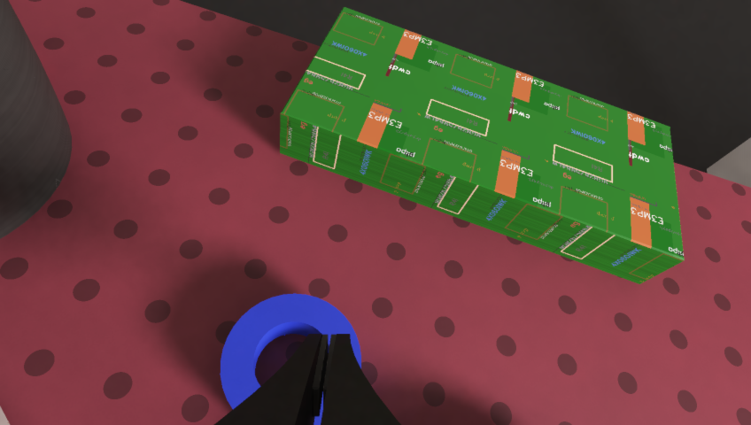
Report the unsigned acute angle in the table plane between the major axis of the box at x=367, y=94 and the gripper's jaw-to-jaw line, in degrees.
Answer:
17
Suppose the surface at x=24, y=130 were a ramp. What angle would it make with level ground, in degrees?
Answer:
88
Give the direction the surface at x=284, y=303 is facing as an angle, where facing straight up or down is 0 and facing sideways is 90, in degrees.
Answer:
0
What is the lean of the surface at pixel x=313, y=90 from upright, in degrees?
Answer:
90
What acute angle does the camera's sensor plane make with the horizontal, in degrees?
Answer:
33
